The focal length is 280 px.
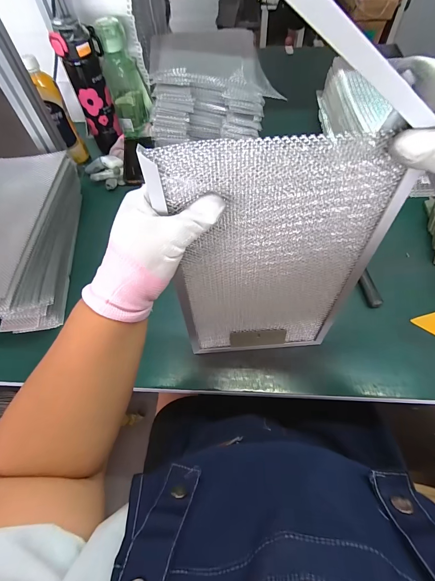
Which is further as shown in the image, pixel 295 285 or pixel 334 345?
pixel 334 345

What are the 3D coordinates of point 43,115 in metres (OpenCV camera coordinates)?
(-0.341, -0.342, 0.555)

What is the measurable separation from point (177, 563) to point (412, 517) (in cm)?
16.8

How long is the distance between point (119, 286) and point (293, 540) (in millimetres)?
206

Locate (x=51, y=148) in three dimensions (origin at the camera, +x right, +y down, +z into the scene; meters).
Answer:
(-0.350, -0.298, 0.597)

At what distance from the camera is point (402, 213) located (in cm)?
47.5

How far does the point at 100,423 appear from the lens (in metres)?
0.255

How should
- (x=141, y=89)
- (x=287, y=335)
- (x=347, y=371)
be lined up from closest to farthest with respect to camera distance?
(x=287, y=335)
(x=347, y=371)
(x=141, y=89)

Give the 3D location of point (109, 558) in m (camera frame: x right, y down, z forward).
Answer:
(-0.071, 0.175, 0.185)

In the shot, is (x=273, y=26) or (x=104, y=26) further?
(x=273, y=26)

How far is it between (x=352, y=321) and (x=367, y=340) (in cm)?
3.9

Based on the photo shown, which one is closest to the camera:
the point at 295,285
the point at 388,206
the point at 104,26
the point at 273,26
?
the point at 388,206

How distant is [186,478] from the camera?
0.246 meters

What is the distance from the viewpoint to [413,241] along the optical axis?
480mm

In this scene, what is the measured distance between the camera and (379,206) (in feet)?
0.792

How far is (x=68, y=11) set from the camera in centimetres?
61.9

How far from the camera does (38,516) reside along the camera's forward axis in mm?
221

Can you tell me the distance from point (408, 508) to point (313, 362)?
0.344 meters

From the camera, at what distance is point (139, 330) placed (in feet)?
0.877

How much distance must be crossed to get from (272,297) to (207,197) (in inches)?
6.89

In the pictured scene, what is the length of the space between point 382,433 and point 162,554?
464 mm

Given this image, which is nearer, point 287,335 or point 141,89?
point 287,335

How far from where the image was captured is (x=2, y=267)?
406 mm
